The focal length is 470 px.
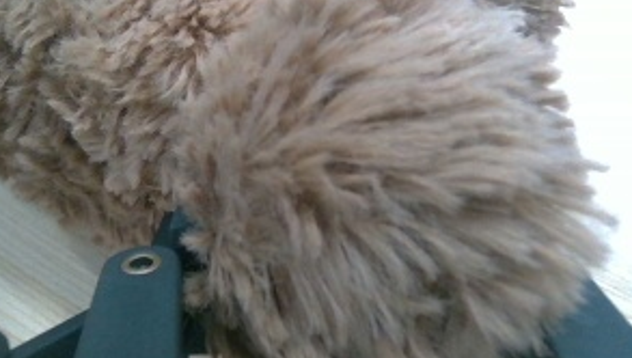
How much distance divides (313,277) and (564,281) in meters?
0.032

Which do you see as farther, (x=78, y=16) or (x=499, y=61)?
(x=78, y=16)

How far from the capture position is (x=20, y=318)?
0.503 ft

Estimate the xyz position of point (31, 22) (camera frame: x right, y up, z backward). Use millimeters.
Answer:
(-63, 35, -97)

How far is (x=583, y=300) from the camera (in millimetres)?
70

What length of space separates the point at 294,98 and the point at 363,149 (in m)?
0.014

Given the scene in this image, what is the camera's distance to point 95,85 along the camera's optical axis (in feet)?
0.302

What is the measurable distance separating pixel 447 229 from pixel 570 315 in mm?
21

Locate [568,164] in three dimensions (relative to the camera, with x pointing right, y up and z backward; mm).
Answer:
(34, 2, -66)

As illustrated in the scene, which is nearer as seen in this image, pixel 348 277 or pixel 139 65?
pixel 348 277

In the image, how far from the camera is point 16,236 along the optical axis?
0.178 meters

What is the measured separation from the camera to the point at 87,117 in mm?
94

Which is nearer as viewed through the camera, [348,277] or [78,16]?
[348,277]

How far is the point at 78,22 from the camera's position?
0.095 meters

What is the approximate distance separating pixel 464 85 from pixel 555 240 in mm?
24

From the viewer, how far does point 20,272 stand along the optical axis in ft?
0.545

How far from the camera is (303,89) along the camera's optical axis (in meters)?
0.070

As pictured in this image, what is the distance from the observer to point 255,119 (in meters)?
0.070

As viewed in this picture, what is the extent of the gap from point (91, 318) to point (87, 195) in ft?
0.169

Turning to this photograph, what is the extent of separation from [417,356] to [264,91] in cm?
4.3

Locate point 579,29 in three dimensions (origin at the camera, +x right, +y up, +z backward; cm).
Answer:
(14.4, 8.3, -26.8)
